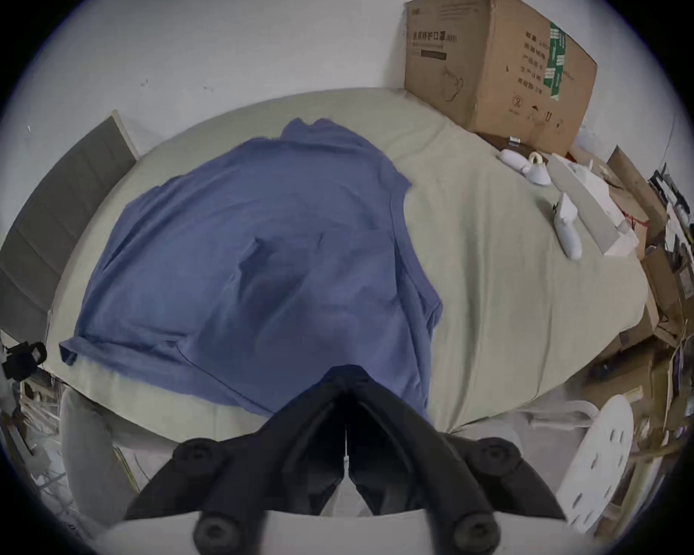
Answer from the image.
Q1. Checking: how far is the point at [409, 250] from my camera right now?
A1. About 225 mm

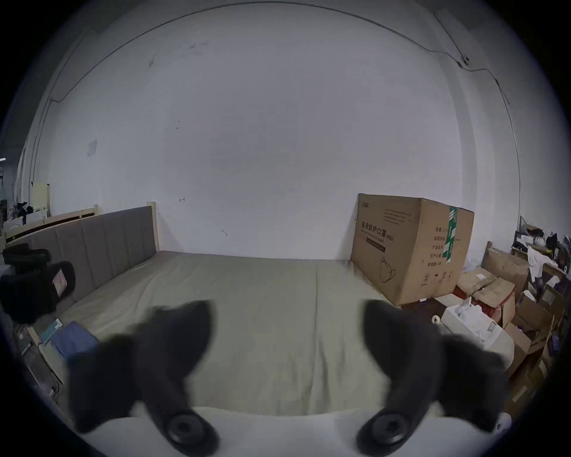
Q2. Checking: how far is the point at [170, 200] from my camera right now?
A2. About 1047 mm

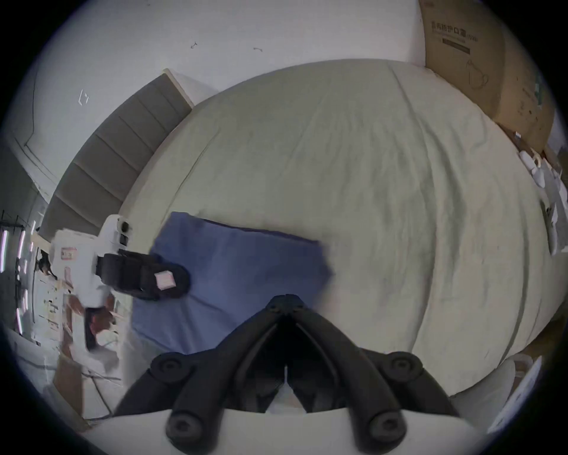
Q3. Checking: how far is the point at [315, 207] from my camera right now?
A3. About 208 mm

